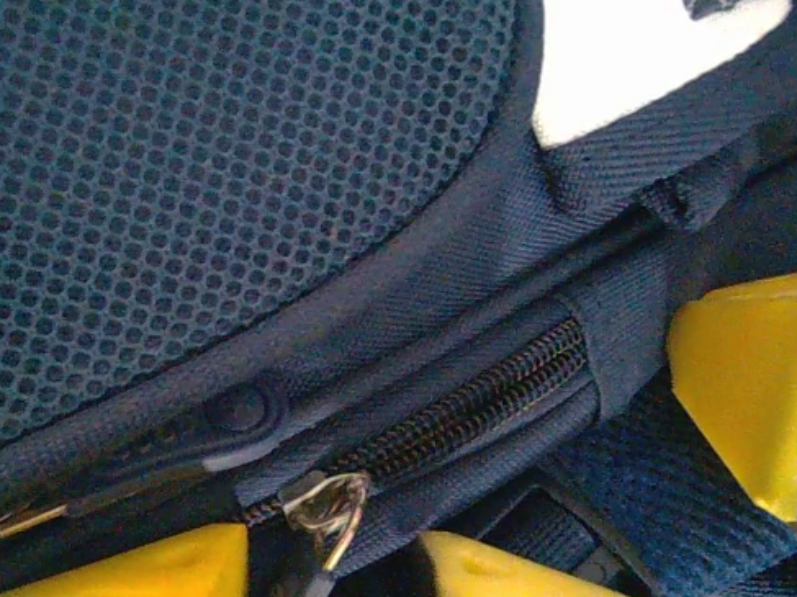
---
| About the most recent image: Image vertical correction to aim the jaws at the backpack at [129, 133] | up |
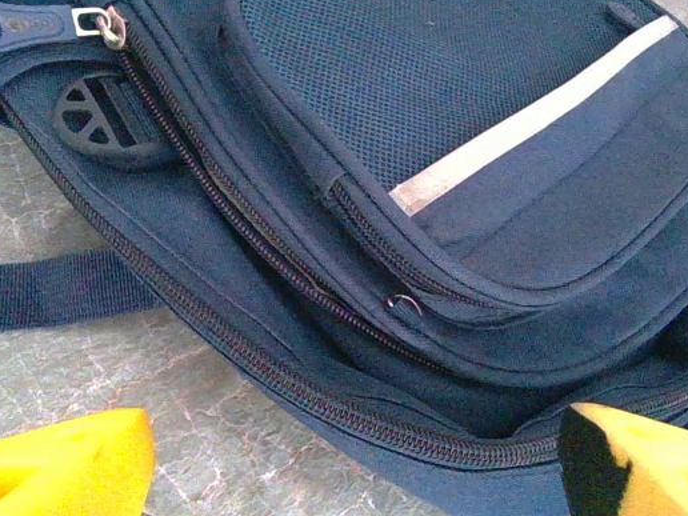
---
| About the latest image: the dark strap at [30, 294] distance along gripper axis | 3.4 inches |
